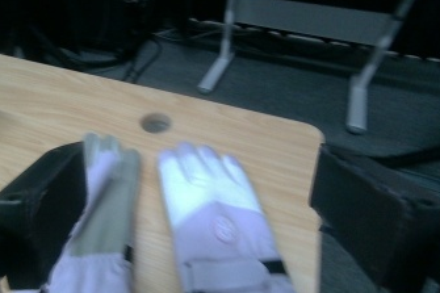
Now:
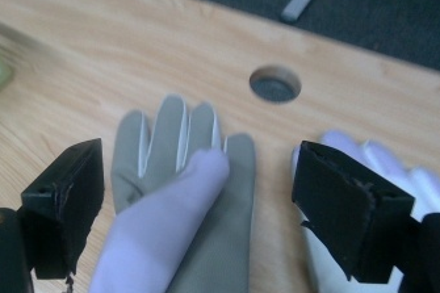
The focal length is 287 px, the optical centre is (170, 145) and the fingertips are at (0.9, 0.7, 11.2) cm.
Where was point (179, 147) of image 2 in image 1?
[91, 156]
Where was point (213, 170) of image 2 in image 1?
[108, 161]
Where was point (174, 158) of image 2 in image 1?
[89, 162]
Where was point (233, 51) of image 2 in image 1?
[131, 107]
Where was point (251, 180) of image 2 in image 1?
[136, 172]
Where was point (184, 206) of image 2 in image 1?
[91, 181]
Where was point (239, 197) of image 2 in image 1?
[127, 179]
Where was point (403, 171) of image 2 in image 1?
[217, 156]
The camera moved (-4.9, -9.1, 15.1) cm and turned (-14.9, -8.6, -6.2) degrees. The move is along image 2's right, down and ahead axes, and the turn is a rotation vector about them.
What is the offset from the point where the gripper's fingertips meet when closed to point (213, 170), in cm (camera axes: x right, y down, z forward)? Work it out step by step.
Same point in image 1: (108, 161)
Lens distortion: small
Corrected for the turn = (108, 161) rotated by (14.9, 8.6, 6.2) degrees = (154, 81)
Shift in y = 81 - 170 = -89 px
Pixels from centre = 81 - 145 = -64 px
Depth = (focal length * move down - pixels from centre * move ahead) / shift = (287 * (-9.1) - (-64) * 15.1) / (-89) = (-2611.7 - (-966.4)) / (-89) = -1645.3 / (-89) = 18.5 cm
Right of the camera = (x - centre x) * depth / focal length = (213 - 170) * 18.5 / 287 = 2.8 cm
Down from the camera = (y - centre y) * depth / focal length = (170 - 145) * 18.5 / 287 = 1.6 cm
Offset = (right, down, depth) - fingertips = (2.8, 1.6, 18.5) - (0.9, 0.7, 11.2) = (1.9, 0.9, 7.3) cm
Between the fingers? no
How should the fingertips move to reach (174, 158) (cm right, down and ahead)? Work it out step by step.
Same point in image 1: (89, 162)
Lens distortion: small
Corrected for the turn = (89, 162) rotated by (14.9, 8.6, 6.2) degrees = (136, 81)
Shift in y = 81 - 158 = -77 px
Pixels from centre = 81 - 145 = -64 px
Depth = (focal length * move down - pixels from centre * move ahead) / shift = (287 * (-9.1) - (-64) * 15.1) / (-77) = (-2611.7 - (-966.4)) / (-77) = -1645.3 / (-77) = 21.4 cm
Right of the camera = (x - centre x) * depth / focal length = (174 - 170) * 21.4 / 287 = 0.3 cm
Down from the camera = (y - centre y) * depth / focal length = (158 - 145) * 21.4 / 287 = 1.0 cm
Offset = (right, down, depth) - fingertips = (0.3, 1.0, 21.4) - (0.9, 0.7, 11.2) = (-0.6, 0.3, 10.2) cm
Between the fingers? no
